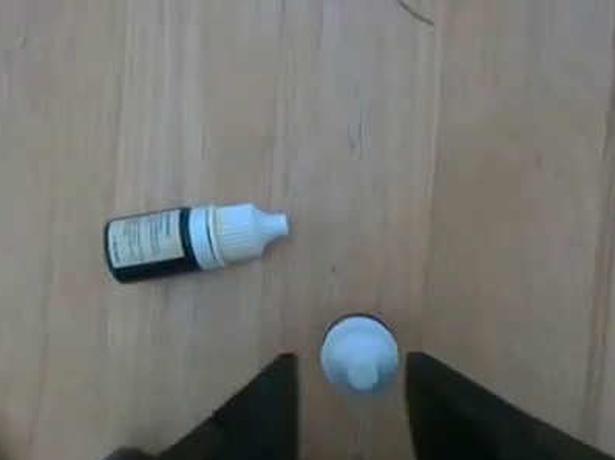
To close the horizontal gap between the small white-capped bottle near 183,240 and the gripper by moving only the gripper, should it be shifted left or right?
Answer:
Left.
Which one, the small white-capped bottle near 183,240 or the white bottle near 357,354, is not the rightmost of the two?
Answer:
The small white-capped bottle.
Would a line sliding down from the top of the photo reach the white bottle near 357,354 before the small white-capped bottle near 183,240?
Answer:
No.
